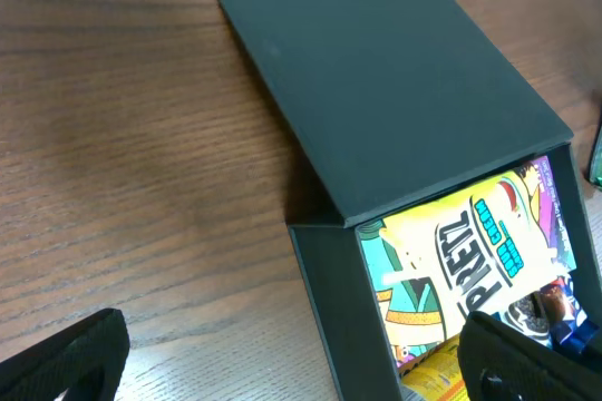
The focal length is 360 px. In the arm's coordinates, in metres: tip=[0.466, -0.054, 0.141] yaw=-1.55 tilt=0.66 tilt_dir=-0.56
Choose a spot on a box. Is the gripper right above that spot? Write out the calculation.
Box: pixel (417, 116)
Where the gripper would land: (199, 270)
Gap right in the image ≈ 0.119 m
Gap up in the image ≈ 0.098 m
Image right, in the arm's axes = (cos(yaw), sin(yaw)) = (cos(-1.55), sin(-1.55)) = (0.021, -1.000)
Image up, in the arm's axes = (-sin(yaw), cos(yaw)) = (1.000, 0.021)
Move = gap right * image right + gap up * image up = 0.119 * (0.021, -1.000) + 0.098 * (1.000, 0.021) = (0.100, -0.117) m
Target = tip + move = (0.466, -0.054) + (0.100, -0.117) = (0.566, -0.171) m
Distance to move = sqrt(0.100^2 + (-0.117)^2) = 0.154 m
Lined up (within 0.02 m)? 0.154 >= 0.02, so no
